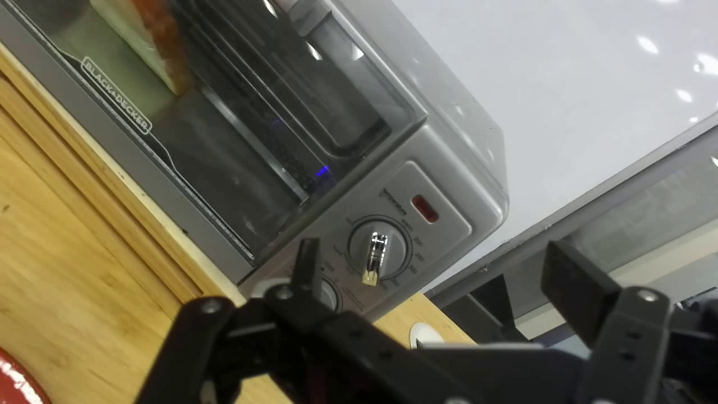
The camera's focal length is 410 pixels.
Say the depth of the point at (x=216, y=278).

28.8 cm.

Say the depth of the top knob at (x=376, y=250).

24.6 cm.

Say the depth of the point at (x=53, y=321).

26.4 cm.

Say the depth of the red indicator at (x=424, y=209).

25.1 cm.

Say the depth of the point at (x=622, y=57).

61.8 cm.

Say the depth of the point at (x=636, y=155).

67.8 cm.

